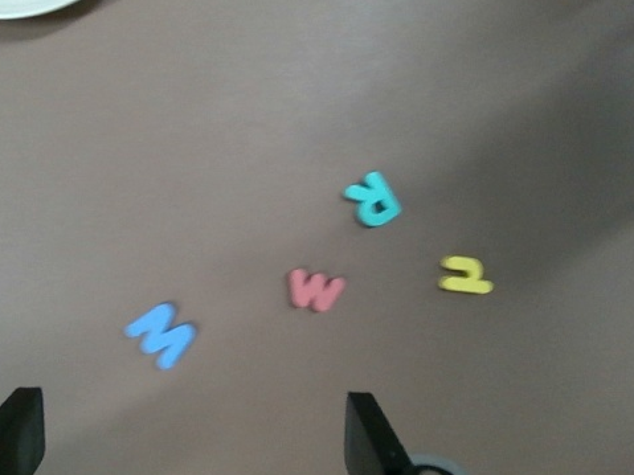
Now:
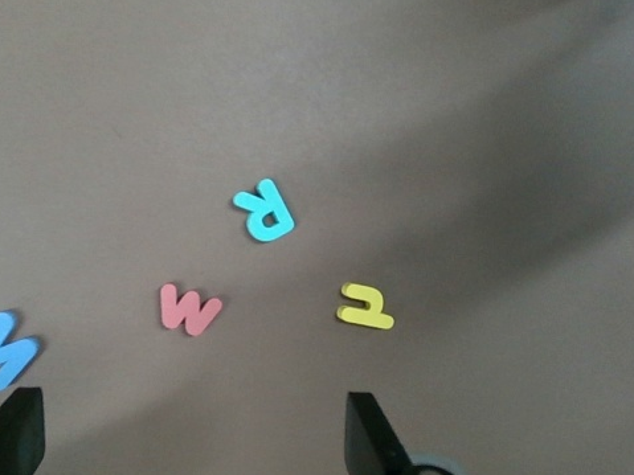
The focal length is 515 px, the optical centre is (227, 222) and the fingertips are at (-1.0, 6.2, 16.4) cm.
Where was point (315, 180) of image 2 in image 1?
[414, 168]
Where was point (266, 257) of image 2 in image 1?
[378, 239]
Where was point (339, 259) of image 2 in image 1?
[440, 236]
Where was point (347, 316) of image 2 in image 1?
[449, 285]
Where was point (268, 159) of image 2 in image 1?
[372, 154]
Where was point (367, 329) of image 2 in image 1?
[467, 295]
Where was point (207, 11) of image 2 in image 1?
[309, 28]
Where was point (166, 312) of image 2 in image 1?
[296, 293]
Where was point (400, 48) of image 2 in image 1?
[477, 44]
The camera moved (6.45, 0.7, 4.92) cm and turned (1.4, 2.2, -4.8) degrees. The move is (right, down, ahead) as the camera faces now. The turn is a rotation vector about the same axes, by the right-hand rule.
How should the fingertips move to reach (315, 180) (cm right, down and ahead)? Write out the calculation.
Same point in image 1: (414, 168)
Lens distortion: small
Corrected for the turn = (414, 168) rotated by (-1.4, -2.2, 4.8) degrees = (395, 196)
Disparity in x = 395 - 315 = 80 px
Pixels from centre = 395 - 227 = 168 px
Depth = (focal length * move right - pixels from centre * move ahead) / disparity = (515 * 6.45 - 168 * 4.92) / 80 = (3321.75 - 826.56) / 80 = 2495.19 / 80 = 31.2 cm
Right of the camera = (x - centre x) * depth / focal length = (315 - 227) * 31.2 / 515 = 5.3 cm
Down from the camera = (y - centre y) * depth / focal length = (180 - 222) * 31.2 / 515 = -2.5 cm
From the fingertips = (right, down, depth) - fingertips = (5.3, -2.5, 31.2) - (-1.0, 6.2, 16.4) = (6.3, -8.7, 14.8) cm
Is that point where the fingertips would close? no
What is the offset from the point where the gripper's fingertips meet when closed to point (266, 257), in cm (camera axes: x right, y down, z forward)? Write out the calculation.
Same point in image 1: (378, 239)
Lens distortion: small
Corrected for the turn = (378, 239) rotated by (-1.4, -2.2, 4.8) degrees = (355, 263)
Disparity in x = 355 - 266 = 89 px
Pixels from centre = 355 - 227 = 128 px
Depth = (focal length * move right - pixels from centre * move ahead) / disparity = (515 * 6.45 - 128 * 4.92) / 89 = (3321.75 - 629.76) / 89 = 2691.99 / 89 = 30.2 cm
Right of the camera = (x - centre x) * depth / focal length = (266 - 227) * 30.2 / 515 = 2.3 cm
Down from the camera = (y - centre y) * depth / focal length = (257 - 222) * 30.2 / 515 = 2.1 cm
From the fingertips = (right, down, depth) - fingertips = (2.3, 2.1, 30.2) - (-1.0, 6.2, 16.4) = (3.3, -4.1, 13.8) cm
Is that point where the fingertips would close? no
